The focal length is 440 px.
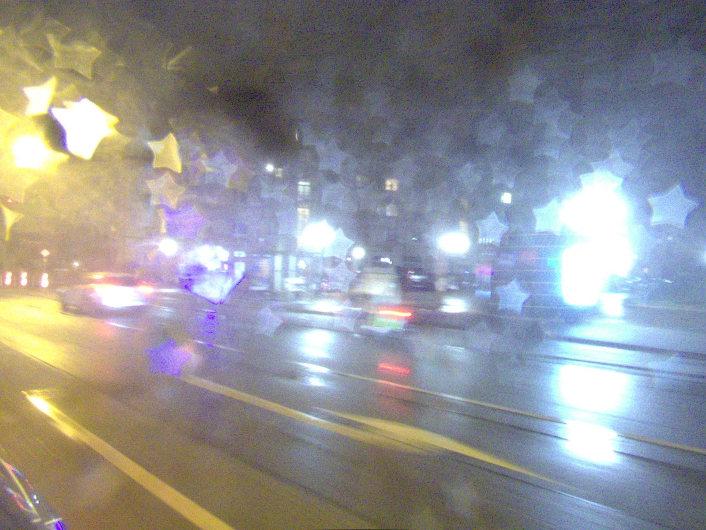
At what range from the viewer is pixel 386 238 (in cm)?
5249

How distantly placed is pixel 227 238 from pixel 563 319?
122ft

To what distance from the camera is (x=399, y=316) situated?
982cm

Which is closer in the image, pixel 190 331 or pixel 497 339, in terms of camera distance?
pixel 497 339

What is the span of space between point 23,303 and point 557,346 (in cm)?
3793

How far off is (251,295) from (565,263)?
67.1 feet

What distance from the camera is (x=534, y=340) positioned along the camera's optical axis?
1099cm

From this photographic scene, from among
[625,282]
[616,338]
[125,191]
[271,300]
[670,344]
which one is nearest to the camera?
[670,344]

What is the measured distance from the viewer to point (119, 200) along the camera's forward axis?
5100 centimetres

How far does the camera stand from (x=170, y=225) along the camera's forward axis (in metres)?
51.2

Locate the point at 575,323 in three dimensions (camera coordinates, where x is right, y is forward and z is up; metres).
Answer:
(6.61, 12.88, -1.69)

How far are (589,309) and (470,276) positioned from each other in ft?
146

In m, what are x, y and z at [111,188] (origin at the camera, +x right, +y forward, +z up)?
(-28.40, 52.82, 8.75)

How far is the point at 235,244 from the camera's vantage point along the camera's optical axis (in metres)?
45.2

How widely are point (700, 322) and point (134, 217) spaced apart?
5113 cm

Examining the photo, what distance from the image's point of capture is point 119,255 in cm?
5064

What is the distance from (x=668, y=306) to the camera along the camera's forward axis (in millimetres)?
18058

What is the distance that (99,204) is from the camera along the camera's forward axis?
56.7 m

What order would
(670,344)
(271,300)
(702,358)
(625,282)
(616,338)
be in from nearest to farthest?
(702,358) → (670,344) → (616,338) → (625,282) → (271,300)

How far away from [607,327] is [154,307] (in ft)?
47.4

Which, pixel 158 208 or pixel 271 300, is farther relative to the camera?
pixel 158 208

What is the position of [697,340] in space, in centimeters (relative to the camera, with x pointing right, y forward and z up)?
(777, 970, -165)

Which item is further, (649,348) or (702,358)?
(649,348)
